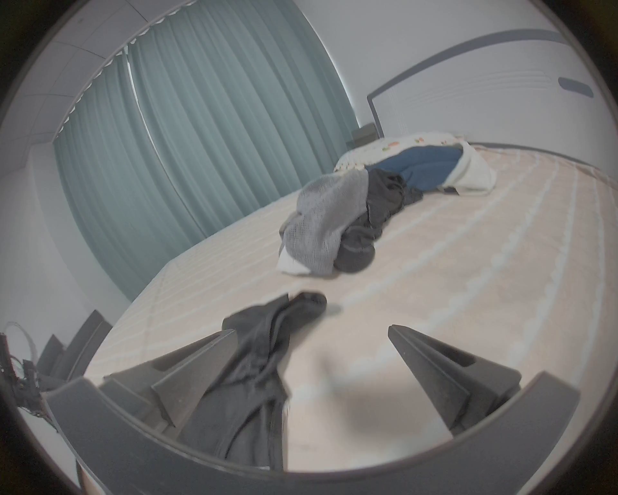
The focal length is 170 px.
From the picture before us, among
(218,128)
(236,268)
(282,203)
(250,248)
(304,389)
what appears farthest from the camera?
(218,128)

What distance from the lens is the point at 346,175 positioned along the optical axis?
24.9 centimetres

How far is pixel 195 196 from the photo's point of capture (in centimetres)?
122.1

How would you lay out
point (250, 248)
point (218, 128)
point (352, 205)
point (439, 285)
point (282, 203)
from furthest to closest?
point (218, 128)
point (282, 203)
point (250, 248)
point (352, 205)
point (439, 285)

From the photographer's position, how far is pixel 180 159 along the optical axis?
106.3 cm

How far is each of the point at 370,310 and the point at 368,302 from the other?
0.011 meters

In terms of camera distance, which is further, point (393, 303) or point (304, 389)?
point (393, 303)

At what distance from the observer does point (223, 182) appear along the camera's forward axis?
4.045 ft

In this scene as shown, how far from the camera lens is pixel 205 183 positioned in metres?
1.200

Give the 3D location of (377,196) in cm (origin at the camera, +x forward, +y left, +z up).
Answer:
(27.7, -12.3, 9.2)

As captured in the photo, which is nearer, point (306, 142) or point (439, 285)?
point (439, 285)

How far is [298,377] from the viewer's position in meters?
0.135

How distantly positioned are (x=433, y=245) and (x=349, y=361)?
18.6cm

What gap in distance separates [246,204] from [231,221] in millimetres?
206

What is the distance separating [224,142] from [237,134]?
12.4 centimetres

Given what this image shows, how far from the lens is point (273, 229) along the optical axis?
54.6cm

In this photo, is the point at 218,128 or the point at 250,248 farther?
the point at 218,128

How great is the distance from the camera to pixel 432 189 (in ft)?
0.992

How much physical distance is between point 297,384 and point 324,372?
0.093ft

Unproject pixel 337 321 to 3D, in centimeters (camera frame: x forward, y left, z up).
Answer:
(17.3, -3.2, -8.1)

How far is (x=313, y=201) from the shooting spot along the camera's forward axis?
10.35 inches

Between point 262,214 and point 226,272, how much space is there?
1.735ft

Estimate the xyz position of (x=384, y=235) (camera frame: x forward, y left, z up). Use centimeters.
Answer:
(27.0, -13.1, 2.2)
